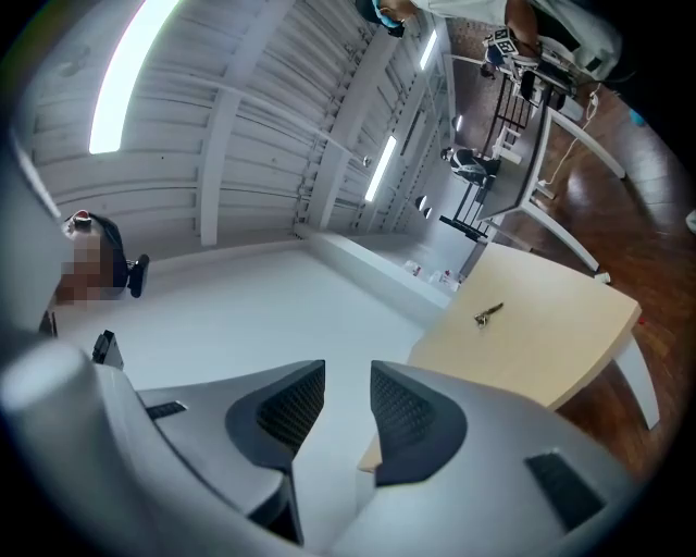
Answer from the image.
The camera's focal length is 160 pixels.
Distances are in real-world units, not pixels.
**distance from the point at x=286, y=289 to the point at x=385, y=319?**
Roughly 93.1 cm

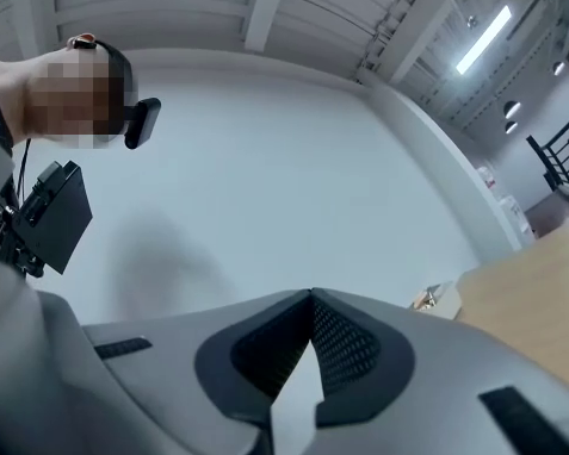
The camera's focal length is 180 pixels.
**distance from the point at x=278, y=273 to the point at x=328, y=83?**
Roughly 154.9 cm

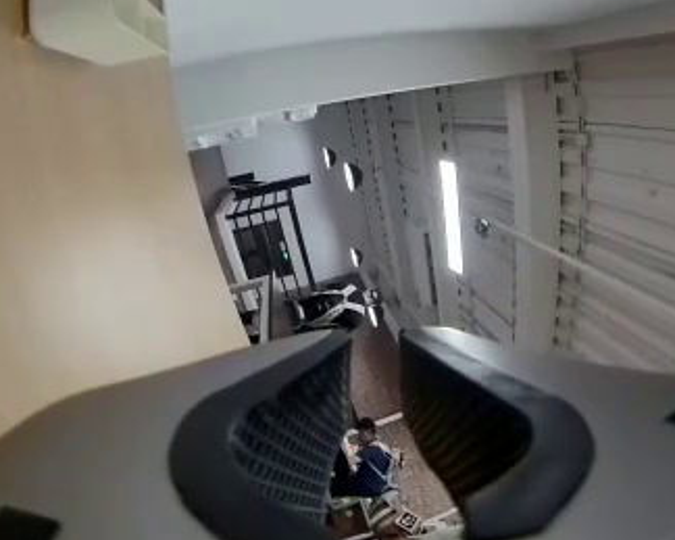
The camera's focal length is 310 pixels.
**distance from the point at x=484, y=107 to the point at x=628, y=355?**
Roughly 247.5 cm

